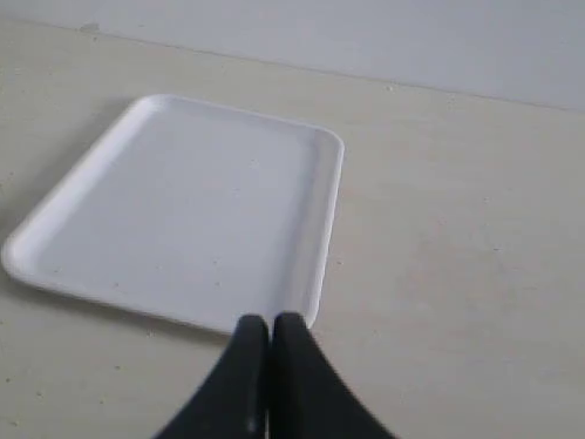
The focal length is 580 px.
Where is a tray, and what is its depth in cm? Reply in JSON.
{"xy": [190, 218], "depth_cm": 41.6}
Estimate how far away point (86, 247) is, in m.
0.378
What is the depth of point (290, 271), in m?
0.388
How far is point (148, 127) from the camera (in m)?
0.508
